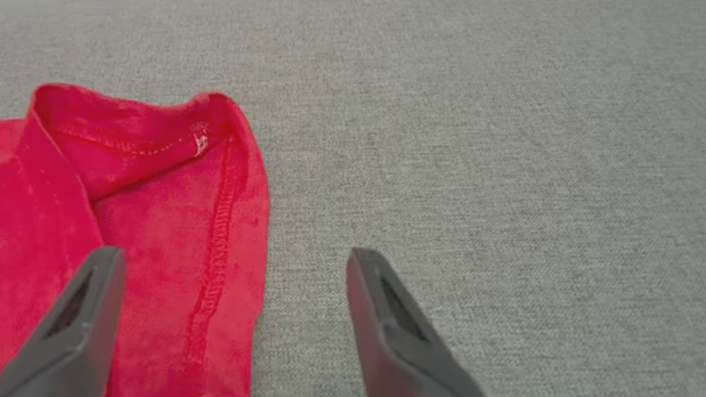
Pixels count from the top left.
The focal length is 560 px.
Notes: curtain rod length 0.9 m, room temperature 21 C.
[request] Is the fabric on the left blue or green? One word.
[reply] Red
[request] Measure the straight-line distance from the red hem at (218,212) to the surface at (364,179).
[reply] about 5 cm
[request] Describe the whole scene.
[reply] A red cloth item with stitched seams lies partly folded at the left of the view. The rest of the background is a plain grey textured surface. Two dark gripper fingers reach in from the bottom edge.
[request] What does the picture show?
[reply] A piece of red fabric with stitched edges lies on a grey woven surface, with two gripper fingers in front.
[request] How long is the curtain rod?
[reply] The curtain rod is 0.9 m long.
